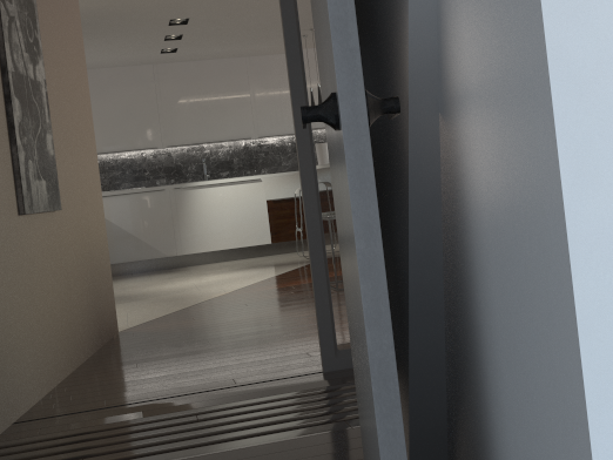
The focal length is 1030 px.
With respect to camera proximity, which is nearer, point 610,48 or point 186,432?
point 610,48

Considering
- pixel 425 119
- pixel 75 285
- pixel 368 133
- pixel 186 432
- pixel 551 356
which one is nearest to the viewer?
pixel 551 356

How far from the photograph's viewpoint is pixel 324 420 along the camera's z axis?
12.3 ft

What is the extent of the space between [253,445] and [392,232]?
1624 millimetres

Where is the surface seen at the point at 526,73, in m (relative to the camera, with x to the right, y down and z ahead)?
(0.22, -0.16, 1.03)

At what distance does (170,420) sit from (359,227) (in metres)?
2.74

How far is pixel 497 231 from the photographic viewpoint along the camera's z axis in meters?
1.32

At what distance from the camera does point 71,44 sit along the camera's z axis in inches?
260

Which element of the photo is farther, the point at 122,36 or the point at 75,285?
the point at 122,36

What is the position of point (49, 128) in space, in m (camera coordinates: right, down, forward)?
(-1.35, -0.54, 5.61)

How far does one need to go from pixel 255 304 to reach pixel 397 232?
573cm

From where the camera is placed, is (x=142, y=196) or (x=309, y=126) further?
(x=142, y=196)

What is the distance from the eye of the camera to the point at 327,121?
1597 mm

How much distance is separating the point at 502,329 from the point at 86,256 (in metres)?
5.19

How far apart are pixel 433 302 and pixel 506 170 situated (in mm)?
850

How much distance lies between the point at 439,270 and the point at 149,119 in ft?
36.7

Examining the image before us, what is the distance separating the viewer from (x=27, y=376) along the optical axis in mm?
4775

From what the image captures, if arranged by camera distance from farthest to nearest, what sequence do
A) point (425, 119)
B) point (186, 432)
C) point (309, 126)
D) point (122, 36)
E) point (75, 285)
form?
point (122, 36) > point (75, 285) > point (309, 126) > point (186, 432) > point (425, 119)

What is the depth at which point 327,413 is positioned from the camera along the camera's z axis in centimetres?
385

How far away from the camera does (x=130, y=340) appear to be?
6.59m

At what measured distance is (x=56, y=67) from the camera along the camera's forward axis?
610 cm

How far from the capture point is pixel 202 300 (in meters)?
8.44

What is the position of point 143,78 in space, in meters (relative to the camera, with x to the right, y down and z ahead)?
(-1.97, -1.86, 12.83)
